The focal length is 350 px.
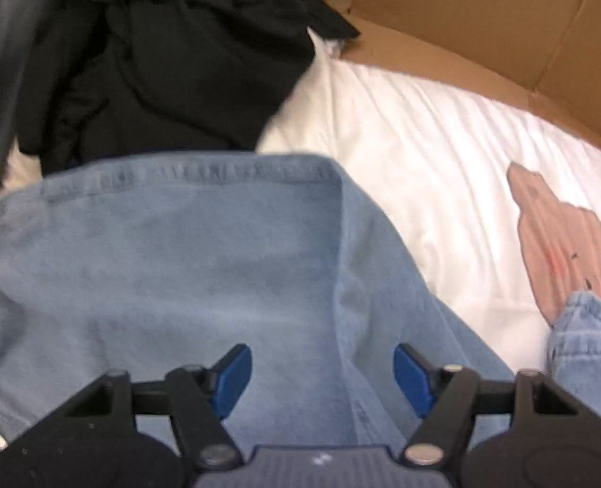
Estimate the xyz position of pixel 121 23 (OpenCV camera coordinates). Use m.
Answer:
(-0.160, -0.196, 0.235)

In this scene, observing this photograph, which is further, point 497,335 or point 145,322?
point 497,335

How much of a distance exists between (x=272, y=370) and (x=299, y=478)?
16.3 centimetres

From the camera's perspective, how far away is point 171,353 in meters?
0.200

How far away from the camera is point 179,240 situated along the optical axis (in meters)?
0.228

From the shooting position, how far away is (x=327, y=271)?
23.4 cm

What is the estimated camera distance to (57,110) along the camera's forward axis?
0.238 meters

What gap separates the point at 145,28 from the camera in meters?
0.231

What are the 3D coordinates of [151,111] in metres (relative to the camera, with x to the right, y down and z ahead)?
(-0.116, -0.103, 0.240)

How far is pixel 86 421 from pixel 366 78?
0.365 metres

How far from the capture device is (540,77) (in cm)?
39.3

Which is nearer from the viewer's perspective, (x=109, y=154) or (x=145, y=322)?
(x=145, y=322)

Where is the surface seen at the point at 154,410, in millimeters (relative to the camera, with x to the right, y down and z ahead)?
(-42, 45, 84)

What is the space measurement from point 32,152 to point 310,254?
0.271 m

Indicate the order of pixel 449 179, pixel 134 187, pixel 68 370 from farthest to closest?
pixel 449 179, pixel 134 187, pixel 68 370

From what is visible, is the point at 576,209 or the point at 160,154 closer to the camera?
the point at 160,154

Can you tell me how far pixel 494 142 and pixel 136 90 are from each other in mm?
340

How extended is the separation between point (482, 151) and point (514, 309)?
0.527 ft

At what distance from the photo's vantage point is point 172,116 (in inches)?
9.48

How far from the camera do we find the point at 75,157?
0.251 m

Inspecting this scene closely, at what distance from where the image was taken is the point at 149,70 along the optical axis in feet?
0.769

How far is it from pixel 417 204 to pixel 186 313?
0.197 m

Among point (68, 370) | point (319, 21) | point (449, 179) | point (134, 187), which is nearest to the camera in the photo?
point (68, 370)
